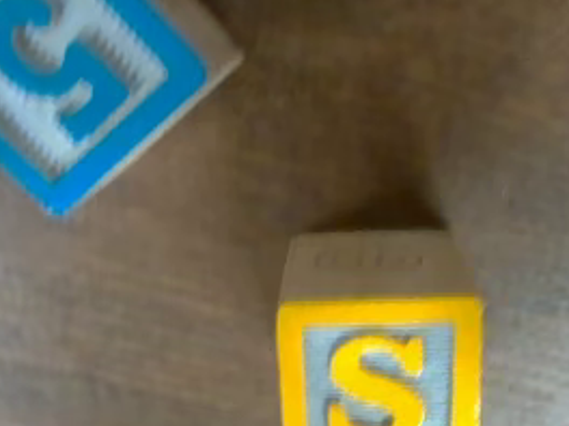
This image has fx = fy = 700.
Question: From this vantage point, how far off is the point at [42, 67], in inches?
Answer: 3.7 in.

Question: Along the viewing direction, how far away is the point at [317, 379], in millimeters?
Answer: 104 mm.

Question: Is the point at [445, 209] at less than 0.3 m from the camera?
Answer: Yes.

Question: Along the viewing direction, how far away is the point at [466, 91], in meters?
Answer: 0.119 m.

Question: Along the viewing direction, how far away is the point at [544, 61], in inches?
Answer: 4.6 in.

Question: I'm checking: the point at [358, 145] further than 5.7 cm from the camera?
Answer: Yes.

